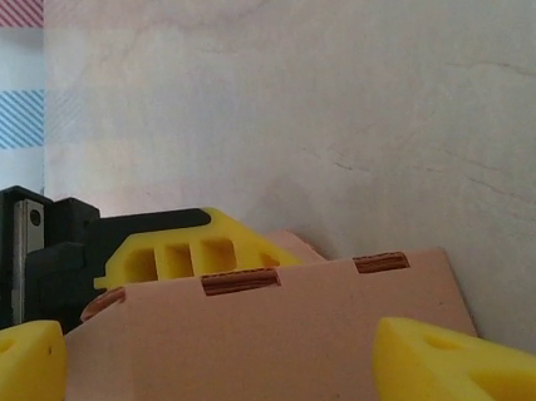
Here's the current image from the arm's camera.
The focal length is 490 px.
the paper box located at (254,359) from gripper fingertips (centimeters) = 2
